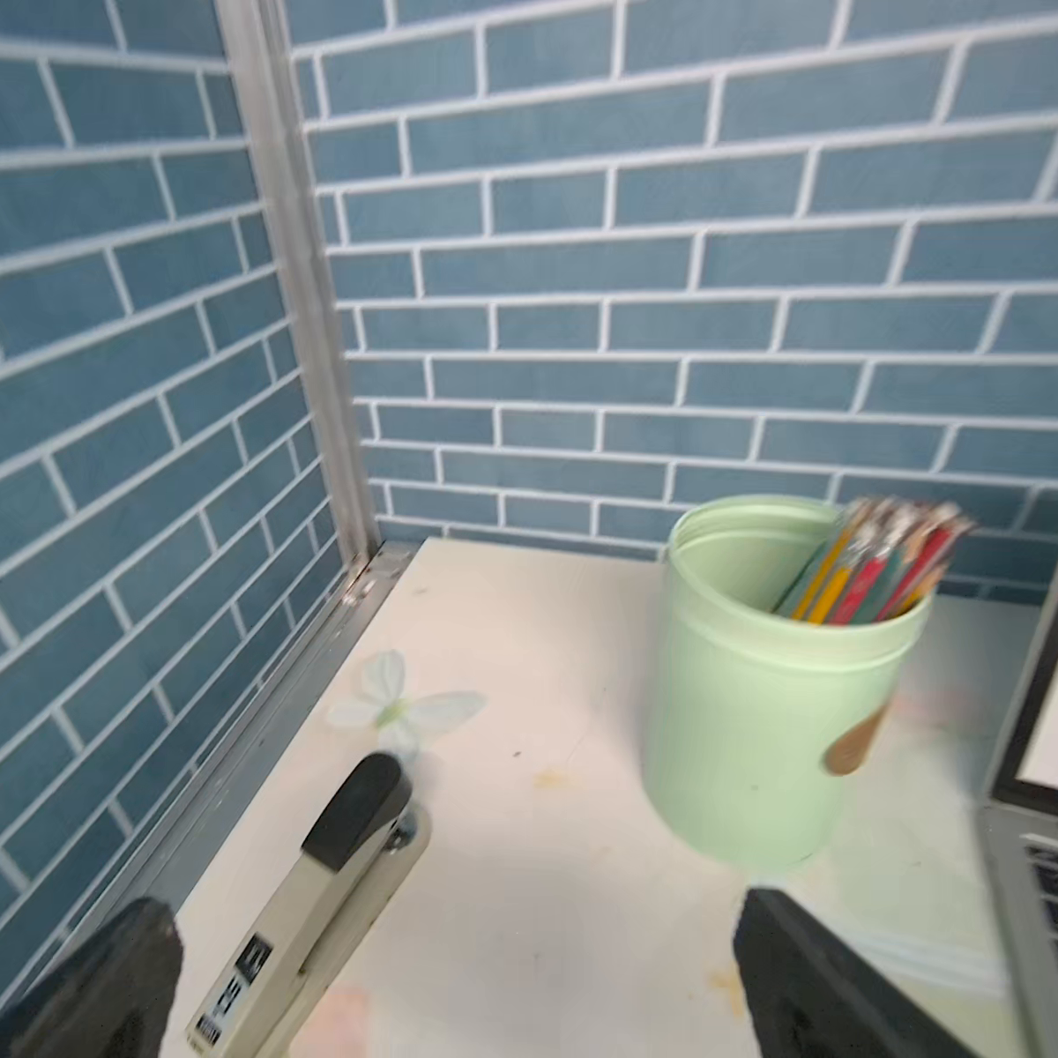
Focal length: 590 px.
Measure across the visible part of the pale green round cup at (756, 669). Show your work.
True size ≈ 18.3 cm
Edges: (681, 836), (831, 505)
Size in pixels = √((831 − 681)² + (836 − 505)²) = 363 px
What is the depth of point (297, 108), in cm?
46.1
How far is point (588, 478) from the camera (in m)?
0.54
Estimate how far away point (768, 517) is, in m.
0.32
